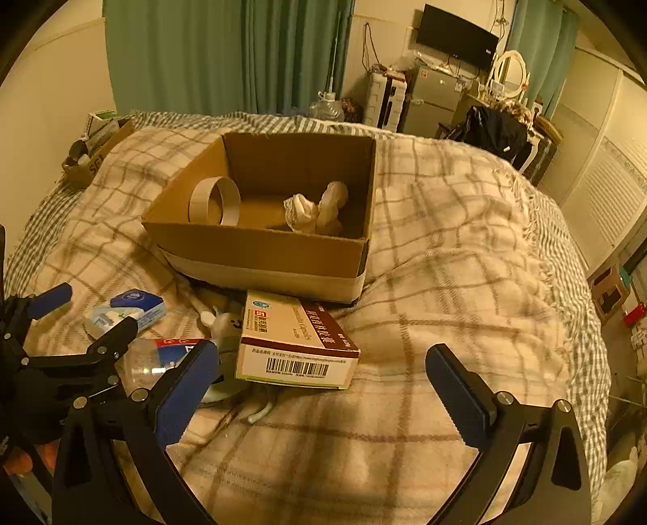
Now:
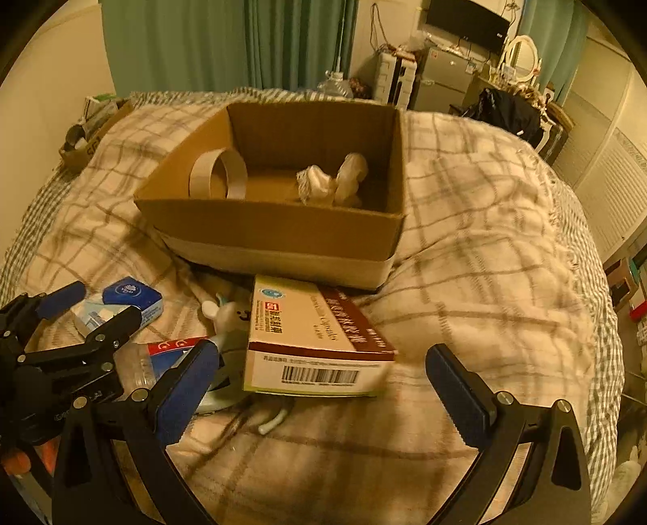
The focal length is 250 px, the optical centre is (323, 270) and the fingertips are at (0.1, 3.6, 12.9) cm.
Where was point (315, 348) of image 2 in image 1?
[292, 344]
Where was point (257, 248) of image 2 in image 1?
[249, 267]
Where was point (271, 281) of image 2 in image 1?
[260, 295]
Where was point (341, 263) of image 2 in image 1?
[319, 281]
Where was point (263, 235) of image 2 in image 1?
[253, 256]
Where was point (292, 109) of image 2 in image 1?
[281, 140]
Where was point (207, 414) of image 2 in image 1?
[203, 407]
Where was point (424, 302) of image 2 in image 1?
[391, 313]
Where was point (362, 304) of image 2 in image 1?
[339, 316]
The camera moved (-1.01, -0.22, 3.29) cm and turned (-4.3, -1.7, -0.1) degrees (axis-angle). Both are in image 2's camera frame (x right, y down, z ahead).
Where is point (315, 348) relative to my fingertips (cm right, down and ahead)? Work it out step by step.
Match in image 1: (292, 344)
Lens distortion: small
Corrected for the turn = (292, 344) rotated by (4.3, 1.7, 0.1) degrees = (300, 324)
Parallax in y = 324 - 348 = -24 px
Pixels from centre = 324 - 270 = 54 px
Depth = (focal length · move down - pixels from centre · move ahead) / parallax = (250 · (-0.22) - 54 · 3.29) / (-24) = (-55 - 177.66) / (-24) = -232.66 / (-24) = 9.7 cm
Right of the camera = (x - centre x) · depth / focal length = (315 - 323) · 9.7 / 250 = -0.3 cm
Down from the camera = (y - centre y) · depth / focal length = (348 - 270) · 9.7 / 250 = 3.0 cm
Offset = (right, down, depth) - fingertips = (-0.3, 3.0, 9.7) - (0.1, 3.6, 12.9) = (-0.4, -0.6, -3.2) cm
Is that point where the fingertips would close? maybe
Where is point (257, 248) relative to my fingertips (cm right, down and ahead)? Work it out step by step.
Match in image 1: (249, 267)
Lens distortion: small
Corrected for the turn = (249, 267) rotated by (4.3, 1.7, 0.1) degrees = (257, 248)
Parallax in x = 257 - 257 = 0 px, too small to triangulate
Depth ≈ 17.9 cm
Right of the camera = (x - centre x) · depth / focal length = (257 - 323) · 17.9 / 250 = -4.7 cm
Down from the camera = (y - centre y) · depth / focal length = (248 - 270) · 17.9 / 250 = -1.6 cm
Offset = (right, down, depth) - fingertips = (-4.7, -1.6, 17.9) - (0.1, 3.6, 12.9) = (-4.8, -5.2, 5.0) cm
Is that point where the fingertips would close? no
